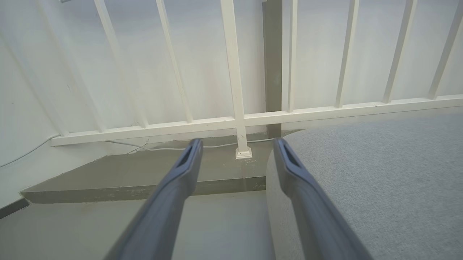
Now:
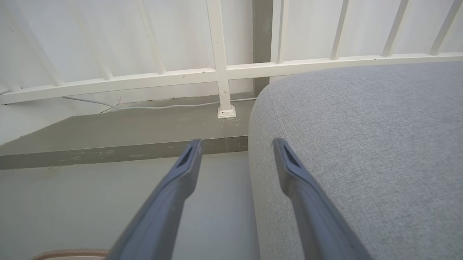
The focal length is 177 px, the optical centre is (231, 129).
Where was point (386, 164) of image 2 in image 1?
[371, 213]
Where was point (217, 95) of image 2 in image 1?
[234, 136]
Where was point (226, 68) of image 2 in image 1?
[244, 117]
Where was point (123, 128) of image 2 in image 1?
[152, 167]
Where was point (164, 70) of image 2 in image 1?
[191, 120]
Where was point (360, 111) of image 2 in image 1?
[354, 168]
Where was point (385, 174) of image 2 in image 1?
[369, 221]
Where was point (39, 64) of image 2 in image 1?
[86, 112]
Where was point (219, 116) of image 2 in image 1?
[237, 157]
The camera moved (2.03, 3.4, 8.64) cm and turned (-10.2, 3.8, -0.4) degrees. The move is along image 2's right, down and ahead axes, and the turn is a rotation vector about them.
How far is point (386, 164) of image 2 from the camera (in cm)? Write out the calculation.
Match in image 1: (371, 213)
Lens distortion: too large to triangulate
Estimated depth ≈ 14.9 cm
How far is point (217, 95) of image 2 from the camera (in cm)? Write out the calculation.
Match in image 1: (234, 136)
Lens distortion: small
With the camera's turn undone = (234, 136) rotated by (10.2, -3.8, 0.4) degrees = (222, 104)
Parallax in y = 104 − 95 = 9 px, too small to triangulate
Estimated depth ≈ 84.8 cm
